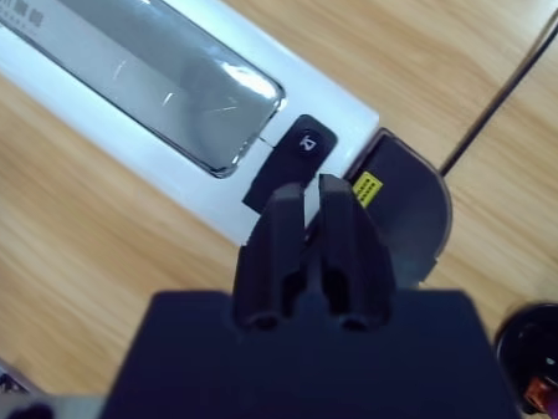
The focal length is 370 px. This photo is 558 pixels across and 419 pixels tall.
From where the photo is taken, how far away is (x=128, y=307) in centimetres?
39.2

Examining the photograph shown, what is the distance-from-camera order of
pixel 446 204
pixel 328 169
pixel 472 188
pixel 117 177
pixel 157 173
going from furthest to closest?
pixel 117 177
pixel 472 188
pixel 446 204
pixel 157 173
pixel 328 169

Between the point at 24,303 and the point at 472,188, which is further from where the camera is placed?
the point at 24,303

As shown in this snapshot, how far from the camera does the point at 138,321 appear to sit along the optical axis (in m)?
0.391

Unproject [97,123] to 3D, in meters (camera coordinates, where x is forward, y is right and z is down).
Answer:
(0.180, -0.085, -0.040)

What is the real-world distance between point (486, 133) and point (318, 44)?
7.75 inches

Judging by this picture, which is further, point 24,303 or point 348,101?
point 24,303

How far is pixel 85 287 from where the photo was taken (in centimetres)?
39.5

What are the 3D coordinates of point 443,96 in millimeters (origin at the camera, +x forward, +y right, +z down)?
(367, 169, -117)

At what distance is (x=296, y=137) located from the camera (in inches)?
6.20

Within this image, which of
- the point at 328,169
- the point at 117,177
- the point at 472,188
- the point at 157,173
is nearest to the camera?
the point at 328,169

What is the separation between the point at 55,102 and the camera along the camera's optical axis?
0.187m

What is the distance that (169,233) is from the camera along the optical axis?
389mm

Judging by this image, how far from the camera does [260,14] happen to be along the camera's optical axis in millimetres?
383

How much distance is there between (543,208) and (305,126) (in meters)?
0.332

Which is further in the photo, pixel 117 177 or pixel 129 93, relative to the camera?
pixel 117 177

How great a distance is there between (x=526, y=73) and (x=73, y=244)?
49.6 cm

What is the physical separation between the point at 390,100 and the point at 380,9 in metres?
0.096

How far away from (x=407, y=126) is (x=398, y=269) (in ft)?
0.701

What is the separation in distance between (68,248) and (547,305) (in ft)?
1.606

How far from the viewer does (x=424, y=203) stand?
0.205 m

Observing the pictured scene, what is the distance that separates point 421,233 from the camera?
0.206m

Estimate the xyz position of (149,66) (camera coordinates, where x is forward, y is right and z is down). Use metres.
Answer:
(0.165, -0.056, -0.062)
